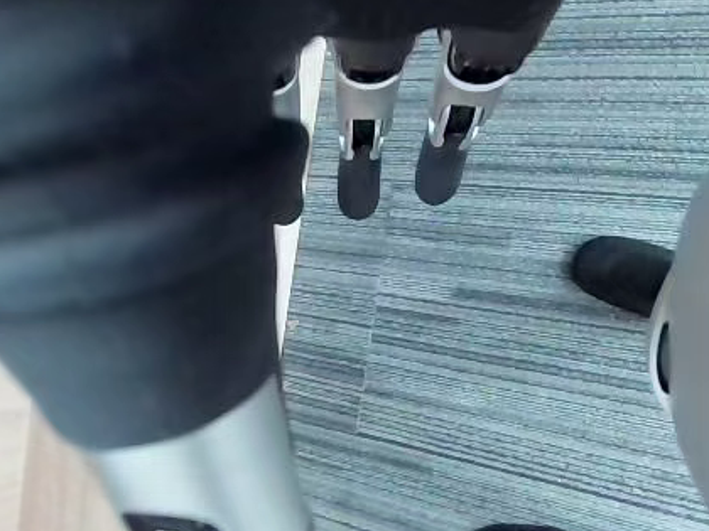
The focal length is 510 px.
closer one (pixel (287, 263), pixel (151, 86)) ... pixel (151, 86)
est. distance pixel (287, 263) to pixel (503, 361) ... 11.3 inches
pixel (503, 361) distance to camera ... 23.3 inches
